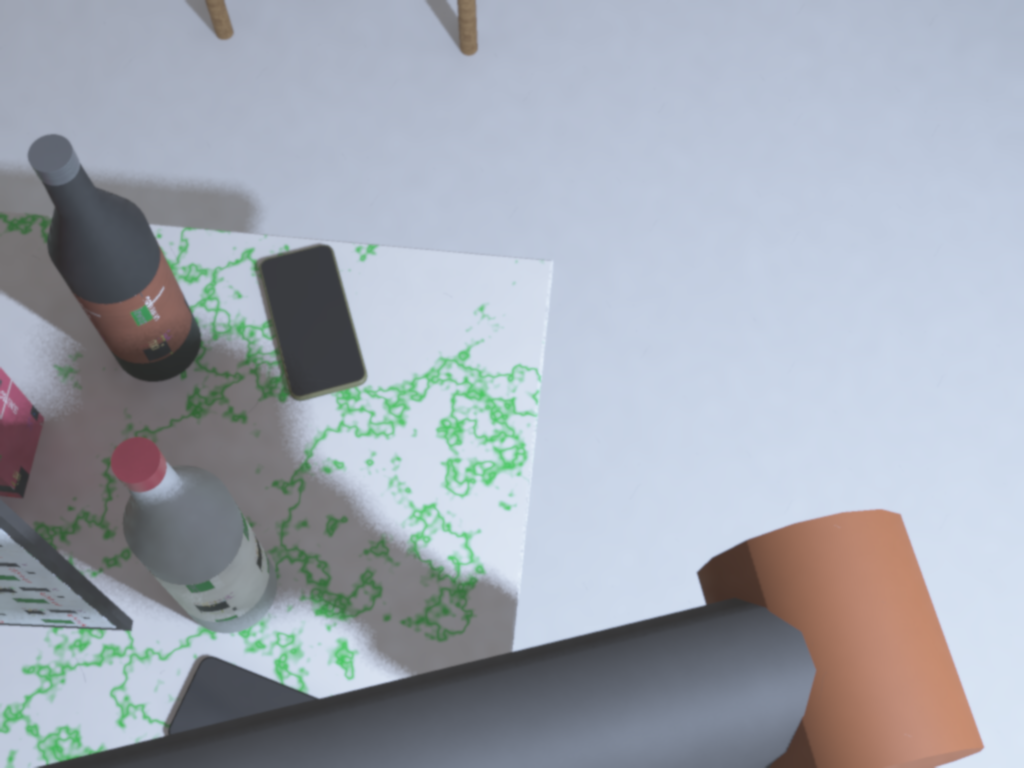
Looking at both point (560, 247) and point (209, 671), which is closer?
point (209, 671)

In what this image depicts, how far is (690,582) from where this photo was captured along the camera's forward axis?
1763 millimetres

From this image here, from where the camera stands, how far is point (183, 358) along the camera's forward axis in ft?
3.81

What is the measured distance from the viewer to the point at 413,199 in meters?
1.99

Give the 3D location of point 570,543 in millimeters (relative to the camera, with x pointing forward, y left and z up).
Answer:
(1784, -77, -209)

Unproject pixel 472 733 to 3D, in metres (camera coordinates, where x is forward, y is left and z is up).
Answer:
(0.535, 0.016, -0.138)

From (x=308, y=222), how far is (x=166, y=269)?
91.6 centimetres

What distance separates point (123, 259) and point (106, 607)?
0.830 ft

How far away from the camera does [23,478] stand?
44.40 inches

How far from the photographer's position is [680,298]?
1.93 metres

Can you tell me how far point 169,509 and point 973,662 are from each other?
47.27 inches

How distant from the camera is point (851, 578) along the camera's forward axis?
59.1cm

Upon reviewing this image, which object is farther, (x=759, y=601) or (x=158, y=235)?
(x=158, y=235)

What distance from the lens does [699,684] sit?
56.5 centimetres

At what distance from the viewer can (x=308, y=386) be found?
1.16 m

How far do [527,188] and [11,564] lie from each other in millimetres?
1263

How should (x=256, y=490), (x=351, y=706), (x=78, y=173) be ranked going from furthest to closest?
(x=256, y=490) → (x=78, y=173) → (x=351, y=706)

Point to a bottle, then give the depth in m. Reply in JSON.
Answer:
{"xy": [193, 539], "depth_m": 0.902}
